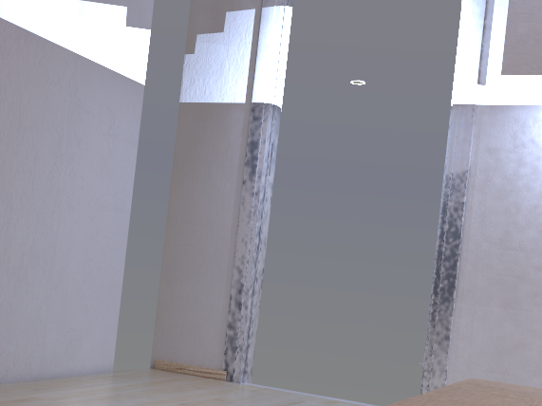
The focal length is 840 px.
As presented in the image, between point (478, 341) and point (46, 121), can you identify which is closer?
point (46, 121)

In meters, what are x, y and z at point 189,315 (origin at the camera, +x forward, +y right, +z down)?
(3.99, -0.39, 0.54)

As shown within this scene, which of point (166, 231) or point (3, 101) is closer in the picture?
point (3, 101)

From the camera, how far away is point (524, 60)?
3.30 meters

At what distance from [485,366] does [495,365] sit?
0.04 metres

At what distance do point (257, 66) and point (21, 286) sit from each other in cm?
156

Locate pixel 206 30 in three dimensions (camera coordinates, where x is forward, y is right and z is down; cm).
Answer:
(414, -32, -83)

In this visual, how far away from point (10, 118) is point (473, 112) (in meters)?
1.86

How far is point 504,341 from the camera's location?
11.2 ft

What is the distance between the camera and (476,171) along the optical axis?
3.54 meters

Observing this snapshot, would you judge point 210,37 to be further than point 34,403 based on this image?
Yes

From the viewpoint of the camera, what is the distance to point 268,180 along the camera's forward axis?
3.95 m

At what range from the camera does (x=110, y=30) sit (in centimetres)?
358

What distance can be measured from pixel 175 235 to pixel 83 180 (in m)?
0.74

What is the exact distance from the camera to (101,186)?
3.57 meters

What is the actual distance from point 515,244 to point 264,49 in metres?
1.46

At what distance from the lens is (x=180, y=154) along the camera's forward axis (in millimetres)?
4118

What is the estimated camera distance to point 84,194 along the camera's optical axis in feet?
11.4

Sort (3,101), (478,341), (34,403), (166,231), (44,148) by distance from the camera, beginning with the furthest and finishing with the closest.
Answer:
(166,231), (478,341), (44,148), (3,101), (34,403)

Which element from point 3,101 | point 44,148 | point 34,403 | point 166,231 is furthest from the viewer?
point 166,231

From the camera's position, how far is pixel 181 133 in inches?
163

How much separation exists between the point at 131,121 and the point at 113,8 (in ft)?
1.62

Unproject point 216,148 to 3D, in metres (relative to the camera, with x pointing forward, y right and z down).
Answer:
(4.04, -0.26, -0.26)
